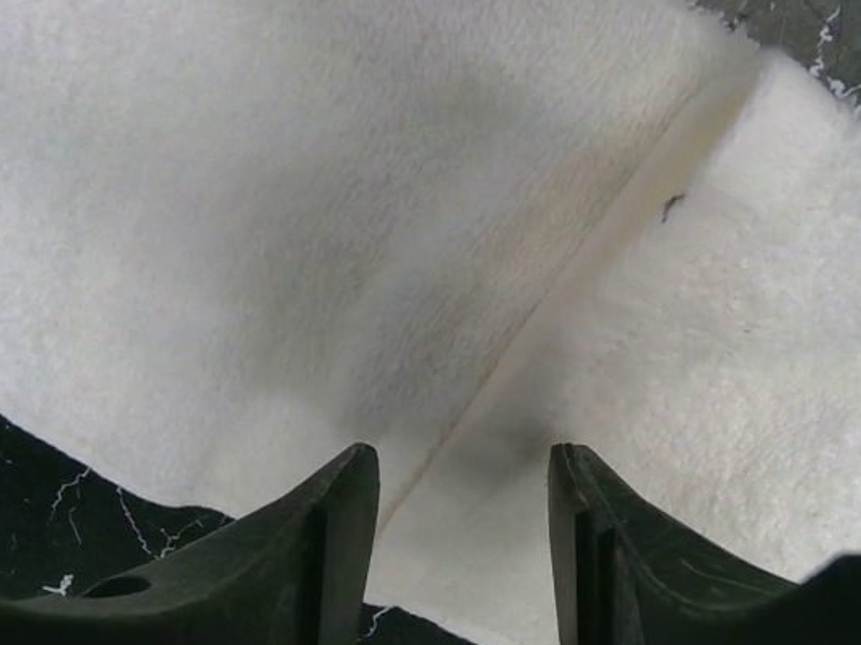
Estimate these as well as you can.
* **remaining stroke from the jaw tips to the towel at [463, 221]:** 0.034 meters
